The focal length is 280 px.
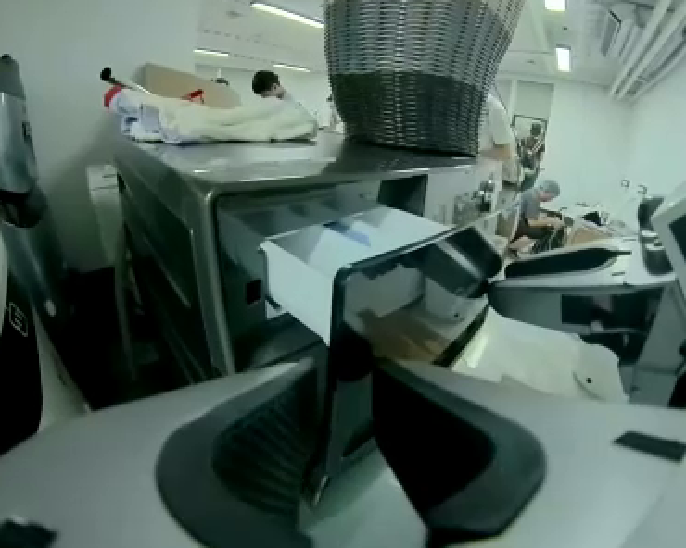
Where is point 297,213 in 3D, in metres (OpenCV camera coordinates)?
(-0.032, -0.041, 0.188)

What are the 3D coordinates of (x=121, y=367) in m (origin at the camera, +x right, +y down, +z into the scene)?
(-0.847, 0.397, 0.919)

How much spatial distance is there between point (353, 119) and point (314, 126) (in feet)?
0.328

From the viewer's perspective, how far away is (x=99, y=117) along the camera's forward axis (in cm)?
89.7

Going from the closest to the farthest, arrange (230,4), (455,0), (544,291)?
(544,291) → (455,0) → (230,4)

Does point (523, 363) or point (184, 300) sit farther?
point (523, 363)

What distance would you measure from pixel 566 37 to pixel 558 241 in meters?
2.508

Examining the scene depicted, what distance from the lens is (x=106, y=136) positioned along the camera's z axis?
96.6 cm

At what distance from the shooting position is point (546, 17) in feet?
5.927

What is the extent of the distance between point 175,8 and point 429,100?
1.491m

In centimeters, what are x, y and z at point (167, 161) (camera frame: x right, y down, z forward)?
(-12.6, -7.6, 16.8)

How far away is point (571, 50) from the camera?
7.191ft

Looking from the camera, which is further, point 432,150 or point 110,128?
point 110,128

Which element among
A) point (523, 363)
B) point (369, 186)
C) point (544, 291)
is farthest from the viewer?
point (523, 363)

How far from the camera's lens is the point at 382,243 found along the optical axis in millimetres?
223

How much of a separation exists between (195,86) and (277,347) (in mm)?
1497

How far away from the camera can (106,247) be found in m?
0.850

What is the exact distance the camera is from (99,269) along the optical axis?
120.4 cm

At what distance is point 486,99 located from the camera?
0.468 m

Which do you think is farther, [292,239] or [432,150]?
[432,150]

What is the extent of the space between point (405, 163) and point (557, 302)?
0.615 feet

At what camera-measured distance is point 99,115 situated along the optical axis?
892 mm

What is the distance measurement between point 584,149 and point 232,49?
5.952m
